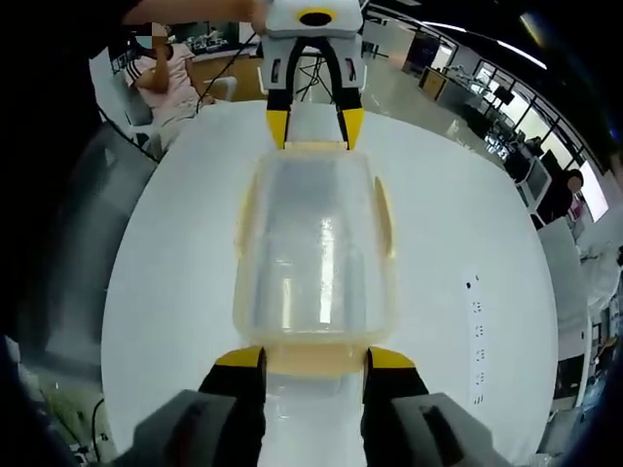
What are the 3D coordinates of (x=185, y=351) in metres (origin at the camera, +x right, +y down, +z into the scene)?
(-0.149, 0.120, 0.183)

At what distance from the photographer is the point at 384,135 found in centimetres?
42.5

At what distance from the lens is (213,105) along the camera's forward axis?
0.422 meters

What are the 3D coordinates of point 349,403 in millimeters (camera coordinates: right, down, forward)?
(42, 176, 183)

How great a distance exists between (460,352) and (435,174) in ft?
1.224

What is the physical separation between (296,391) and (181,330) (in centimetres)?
15.0

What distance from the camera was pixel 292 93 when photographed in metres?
0.162

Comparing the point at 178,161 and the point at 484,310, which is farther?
the point at 178,161

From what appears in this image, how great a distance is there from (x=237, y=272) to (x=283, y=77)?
0.225 m

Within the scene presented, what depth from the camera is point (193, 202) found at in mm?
272

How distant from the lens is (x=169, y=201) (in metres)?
0.268

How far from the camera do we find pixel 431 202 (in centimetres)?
34.1

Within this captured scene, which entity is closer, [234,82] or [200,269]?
[200,269]

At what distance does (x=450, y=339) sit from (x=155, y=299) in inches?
16.12

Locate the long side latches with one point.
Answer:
(387, 219)

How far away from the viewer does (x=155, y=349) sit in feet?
0.570

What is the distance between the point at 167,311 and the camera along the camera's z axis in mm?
199
